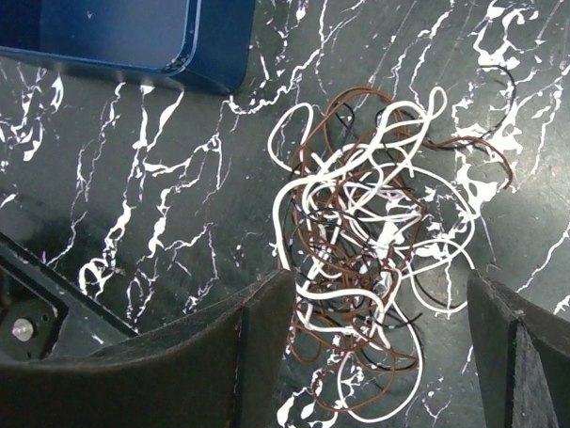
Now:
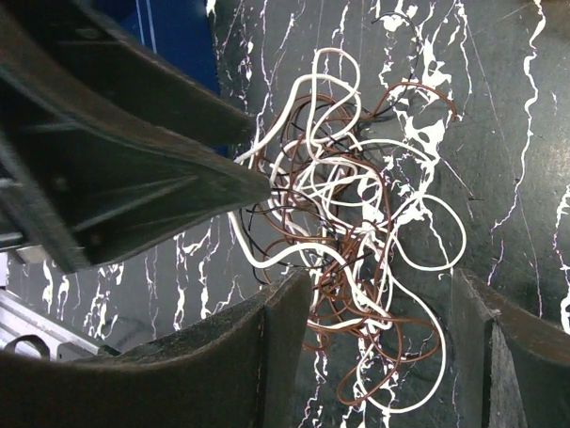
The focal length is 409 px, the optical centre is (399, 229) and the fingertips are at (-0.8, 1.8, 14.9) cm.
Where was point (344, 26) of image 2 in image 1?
[436, 33]
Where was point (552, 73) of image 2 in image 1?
out of view
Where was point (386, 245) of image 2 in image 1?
[396, 268]
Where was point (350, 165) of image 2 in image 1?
[389, 178]
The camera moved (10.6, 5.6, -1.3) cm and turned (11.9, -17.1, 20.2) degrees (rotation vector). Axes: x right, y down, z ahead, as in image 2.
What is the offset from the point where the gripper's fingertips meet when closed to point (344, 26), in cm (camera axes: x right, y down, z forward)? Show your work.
In image 1: (436, 33)
Lens distortion: small
Without the rotation = (436, 33) rotated by (-11.9, 17.1, -20.2) degrees = (500, 100)
Parallax in x = 500 - 344 = 156 px
Pixels from centre = 500 - 399 = 101 px
Depth = (focal length · move right - pixels from centre · move ahead) / parallax = (409 · 10.6 - 101 · (-1.3)) / 156 = (4335.4 - (-131.3)) / 156 = 4466.7 / 156 = 28.6 cm
Right of the camera ≈ -3.9 cm
Down from the camera ≈ -14.3 cm
Offset = (right, down, depth) - fingertips = (-3.9, -14.3, 28.6) - (-0.8, 1.8, 14.9) = (-3.1, -16.1, 13.7) cm
Would closing now pinch that exact spot? no
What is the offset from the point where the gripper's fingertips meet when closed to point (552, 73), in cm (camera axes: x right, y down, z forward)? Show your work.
In image 1: out of view, so can't triangulate
Estimated depth ≈ 22.1 cm
Right of the camera = (x - centre x) · depth / focal length = (552 - 399) · 22.1 / 409 = 8.3 cm
Down from the camera = (y - centre y) · depth / focal length = (73 - 229) · 22.1 / 409 = -8.4 cm
Offset = (right, down, depth) - fingertips = (8.3, -8.4, 22.1) - (-0.8, 1.8, 14.9) = (9.1, -10.2, 7.2) cm
Would closing now pinch that exact spot? no
